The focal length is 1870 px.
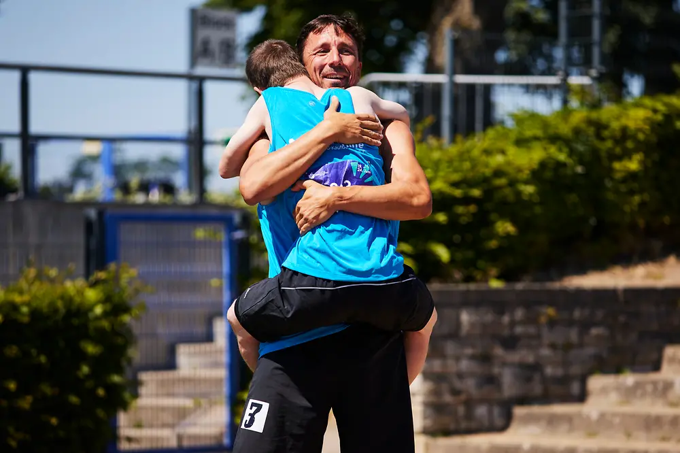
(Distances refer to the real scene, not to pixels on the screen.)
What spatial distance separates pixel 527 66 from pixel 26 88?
232 inches

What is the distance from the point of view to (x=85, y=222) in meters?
14.6

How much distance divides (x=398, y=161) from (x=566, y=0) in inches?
619

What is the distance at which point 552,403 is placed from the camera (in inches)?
551

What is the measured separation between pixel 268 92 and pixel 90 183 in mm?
13473

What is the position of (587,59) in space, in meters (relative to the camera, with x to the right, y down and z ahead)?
(2.89, -1.95, 21.78)

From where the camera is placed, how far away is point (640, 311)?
14.6m

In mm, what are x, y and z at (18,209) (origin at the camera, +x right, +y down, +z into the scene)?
(-2978, -160, 17266)

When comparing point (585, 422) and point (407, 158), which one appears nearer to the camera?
point (407, 158)

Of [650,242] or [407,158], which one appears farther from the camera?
[650,242]

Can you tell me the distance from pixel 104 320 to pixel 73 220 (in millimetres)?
4435

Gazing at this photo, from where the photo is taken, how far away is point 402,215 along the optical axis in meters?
5.48

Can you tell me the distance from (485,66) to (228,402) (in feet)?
23.1

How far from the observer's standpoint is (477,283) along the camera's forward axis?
1480 centimetres

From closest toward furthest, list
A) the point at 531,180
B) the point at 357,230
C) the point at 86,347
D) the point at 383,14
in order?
the point at 357,230 → the point at 86,347 → the point at 531,180 → the point at 383,14

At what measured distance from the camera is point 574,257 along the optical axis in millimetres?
17172

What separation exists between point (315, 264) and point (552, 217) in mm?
10920

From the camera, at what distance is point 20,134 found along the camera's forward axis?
1805 centimetres

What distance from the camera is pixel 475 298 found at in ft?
44.5

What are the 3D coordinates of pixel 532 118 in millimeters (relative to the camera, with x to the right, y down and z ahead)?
(1761, -988, 17109)

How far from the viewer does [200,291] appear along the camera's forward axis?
15.4 meters

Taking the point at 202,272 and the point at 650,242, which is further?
the point at 650,242

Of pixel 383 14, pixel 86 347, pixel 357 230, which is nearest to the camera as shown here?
pixel 357 230
